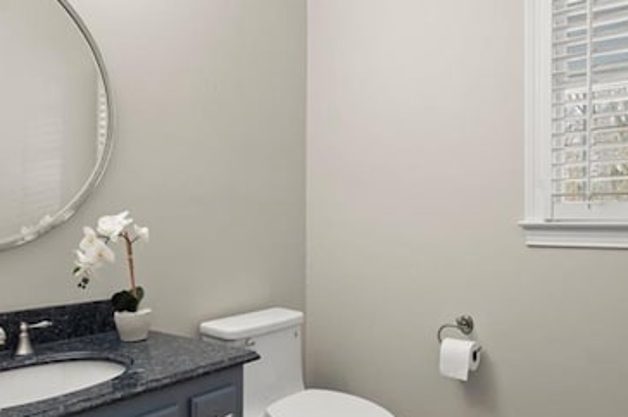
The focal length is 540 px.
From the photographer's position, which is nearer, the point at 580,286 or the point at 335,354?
the point at 580,286

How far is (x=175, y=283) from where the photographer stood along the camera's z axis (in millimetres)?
1998

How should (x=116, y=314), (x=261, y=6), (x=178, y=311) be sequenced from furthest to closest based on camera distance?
(x=261, y=6) > (x=178, y=311) > (x=116, y=314)

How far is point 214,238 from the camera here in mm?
2162

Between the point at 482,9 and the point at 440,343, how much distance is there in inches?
53.2

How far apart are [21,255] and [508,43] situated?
5.96 ft

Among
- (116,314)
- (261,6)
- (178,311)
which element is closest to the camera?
(116,314)

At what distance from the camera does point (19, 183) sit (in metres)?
1.60

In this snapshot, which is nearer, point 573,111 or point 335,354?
point 573,111

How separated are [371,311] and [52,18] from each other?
1.64 m

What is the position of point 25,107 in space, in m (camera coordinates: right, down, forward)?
(-0.84, -0.30, 1.62)

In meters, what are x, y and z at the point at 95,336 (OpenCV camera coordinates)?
(-0.67, 0.40, 1.70)

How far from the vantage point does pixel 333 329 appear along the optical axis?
2.52m

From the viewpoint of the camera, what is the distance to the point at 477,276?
2094 millimetres

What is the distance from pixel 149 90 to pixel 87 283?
71cm

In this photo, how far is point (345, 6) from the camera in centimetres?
250

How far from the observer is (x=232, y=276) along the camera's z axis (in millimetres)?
2221

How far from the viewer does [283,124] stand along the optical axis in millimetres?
2491

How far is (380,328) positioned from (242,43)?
1.37 meters

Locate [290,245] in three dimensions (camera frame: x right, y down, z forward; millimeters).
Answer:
(-104, 175, 2528)

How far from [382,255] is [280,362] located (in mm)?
632

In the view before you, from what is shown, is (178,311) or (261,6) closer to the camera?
(178,311)

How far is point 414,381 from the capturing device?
2253 millimetres
